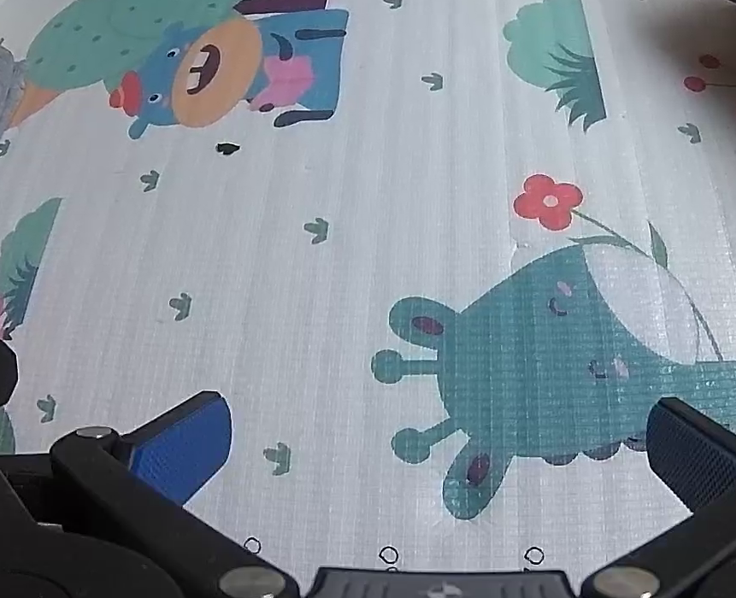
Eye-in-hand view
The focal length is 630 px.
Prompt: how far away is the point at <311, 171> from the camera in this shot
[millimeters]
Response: 568 millimeters.

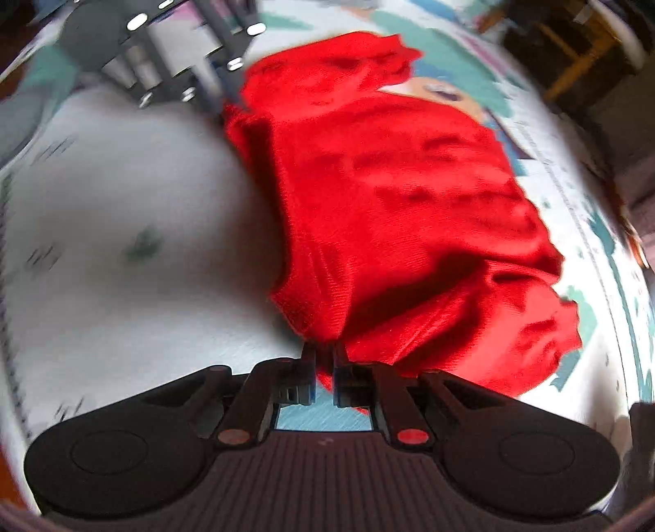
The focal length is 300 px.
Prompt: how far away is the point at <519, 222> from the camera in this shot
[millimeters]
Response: 276 millimeters.

